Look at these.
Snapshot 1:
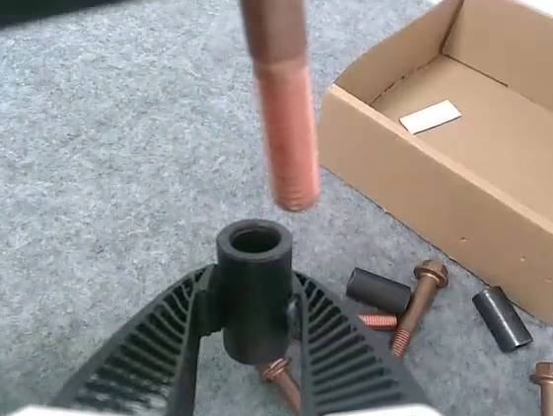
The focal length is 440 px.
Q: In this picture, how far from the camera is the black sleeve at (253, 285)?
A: 11.6 centimetres
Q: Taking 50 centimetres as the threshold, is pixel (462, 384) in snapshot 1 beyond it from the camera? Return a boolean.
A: false
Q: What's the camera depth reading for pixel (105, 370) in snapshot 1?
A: 8.7 centimetres
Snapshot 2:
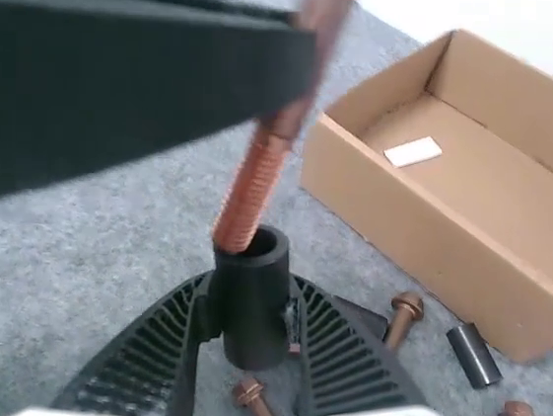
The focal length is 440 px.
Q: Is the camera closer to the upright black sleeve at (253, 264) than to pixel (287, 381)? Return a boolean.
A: true
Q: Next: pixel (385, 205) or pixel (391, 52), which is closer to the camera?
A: pixel (385, 205)
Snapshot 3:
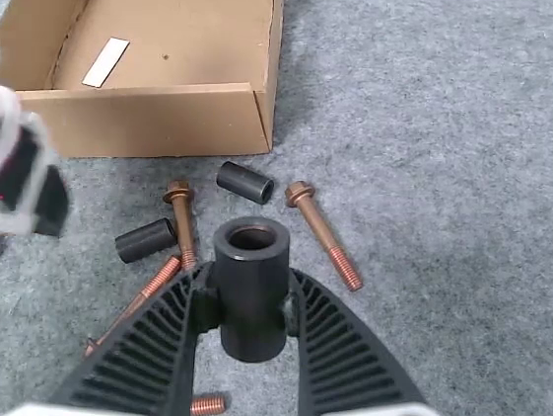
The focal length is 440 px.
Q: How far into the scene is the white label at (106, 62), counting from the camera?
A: 36.7 centimetres
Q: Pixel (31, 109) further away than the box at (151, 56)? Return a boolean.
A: false
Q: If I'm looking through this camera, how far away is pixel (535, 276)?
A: 25.3 centimetres
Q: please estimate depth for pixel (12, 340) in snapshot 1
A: 24.4 centimetres
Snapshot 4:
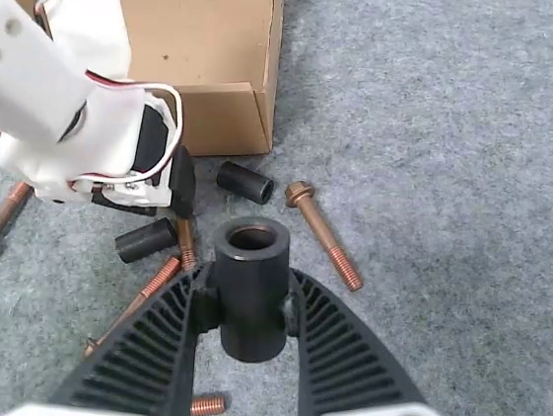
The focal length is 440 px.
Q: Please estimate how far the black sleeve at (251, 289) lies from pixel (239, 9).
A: 32.7 centimetres
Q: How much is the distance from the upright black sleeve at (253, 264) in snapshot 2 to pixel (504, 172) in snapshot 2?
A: 33.1 centimetres
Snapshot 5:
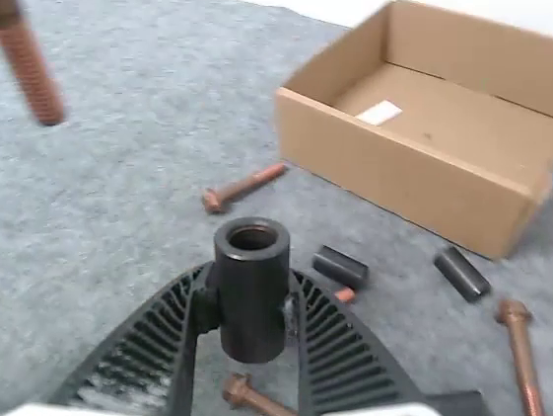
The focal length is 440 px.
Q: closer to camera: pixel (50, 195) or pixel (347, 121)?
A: pixel (347, 121)
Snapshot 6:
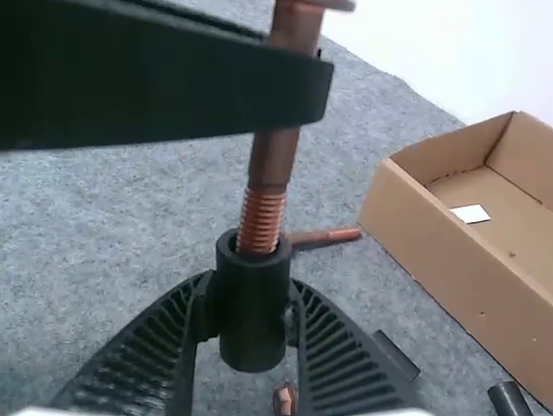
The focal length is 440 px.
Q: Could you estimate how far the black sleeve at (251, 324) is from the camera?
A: 12.1 centimetres
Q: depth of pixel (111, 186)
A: 35.6 centimetres
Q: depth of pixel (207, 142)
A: 41.1 centimetres
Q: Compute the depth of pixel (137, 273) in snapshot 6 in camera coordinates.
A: 30.2 centimetres
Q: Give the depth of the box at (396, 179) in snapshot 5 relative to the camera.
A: 31.1 centimetres
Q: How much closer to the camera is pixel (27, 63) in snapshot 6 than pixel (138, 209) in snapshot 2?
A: 25.2 centimetres
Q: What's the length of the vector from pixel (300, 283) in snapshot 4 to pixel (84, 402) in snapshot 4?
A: 6.1 centimetres
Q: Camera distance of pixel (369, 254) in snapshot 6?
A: 34.8 centimetres
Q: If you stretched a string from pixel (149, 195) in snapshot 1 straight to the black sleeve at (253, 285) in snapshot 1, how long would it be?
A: 20.6 centimetres
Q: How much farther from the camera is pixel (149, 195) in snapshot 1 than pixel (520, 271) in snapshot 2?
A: 6.8 centimetres
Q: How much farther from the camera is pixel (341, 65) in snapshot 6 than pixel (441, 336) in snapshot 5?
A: 29.0 centimetres
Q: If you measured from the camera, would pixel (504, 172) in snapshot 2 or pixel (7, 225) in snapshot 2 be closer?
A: pixel (7, 225) in snapshot 2
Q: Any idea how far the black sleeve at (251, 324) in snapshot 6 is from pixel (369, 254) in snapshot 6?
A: 24.0 centimetres
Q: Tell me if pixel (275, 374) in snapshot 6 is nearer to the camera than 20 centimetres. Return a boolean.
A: false
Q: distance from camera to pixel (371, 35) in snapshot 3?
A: 34.9 centimetres
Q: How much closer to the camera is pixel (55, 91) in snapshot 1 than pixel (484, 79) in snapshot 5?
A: 6.6 centimetres
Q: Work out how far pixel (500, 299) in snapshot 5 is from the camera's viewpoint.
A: 28.5 centimetres
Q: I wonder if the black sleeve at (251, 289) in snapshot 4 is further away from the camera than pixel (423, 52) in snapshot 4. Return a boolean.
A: false
